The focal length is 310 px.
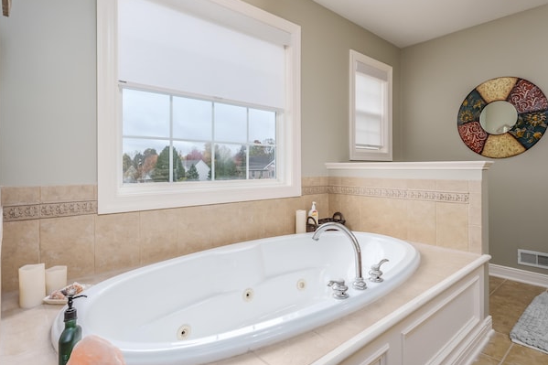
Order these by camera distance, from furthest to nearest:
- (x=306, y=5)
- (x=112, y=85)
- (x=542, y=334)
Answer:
(x=306, y=5) → (x=542, y=334) → (x=112, y=85)

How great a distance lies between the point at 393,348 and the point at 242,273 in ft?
3.30

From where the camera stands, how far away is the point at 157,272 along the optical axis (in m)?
1.60

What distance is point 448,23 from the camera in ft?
10.5

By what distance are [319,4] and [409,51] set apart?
153cm

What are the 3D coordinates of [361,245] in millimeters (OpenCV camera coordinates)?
(656, 472, 2341)

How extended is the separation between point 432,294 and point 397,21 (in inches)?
109

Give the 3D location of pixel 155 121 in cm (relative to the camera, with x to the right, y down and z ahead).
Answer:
(-75, -39, 201)

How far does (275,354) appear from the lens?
0.96 meters

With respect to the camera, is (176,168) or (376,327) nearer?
(376,327)

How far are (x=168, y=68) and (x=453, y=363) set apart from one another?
231 centimetres

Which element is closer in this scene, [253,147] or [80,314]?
[80,314]

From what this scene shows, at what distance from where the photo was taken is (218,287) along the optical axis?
6.07 ft

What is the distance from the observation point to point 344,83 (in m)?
3.06

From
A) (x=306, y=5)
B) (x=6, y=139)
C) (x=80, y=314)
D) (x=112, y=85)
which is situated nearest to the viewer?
(x=80, y=314)

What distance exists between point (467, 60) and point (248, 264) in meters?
3.14

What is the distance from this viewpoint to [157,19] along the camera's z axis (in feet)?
6.22

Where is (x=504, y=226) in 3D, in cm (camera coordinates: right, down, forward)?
(226, 43, 307)

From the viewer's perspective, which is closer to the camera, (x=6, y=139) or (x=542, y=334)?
(x=6, y=139)

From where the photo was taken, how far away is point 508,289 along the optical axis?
2783mm

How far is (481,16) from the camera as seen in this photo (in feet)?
10.0

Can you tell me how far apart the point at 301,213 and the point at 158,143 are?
48.2 inches

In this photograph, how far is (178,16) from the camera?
78.0 inches
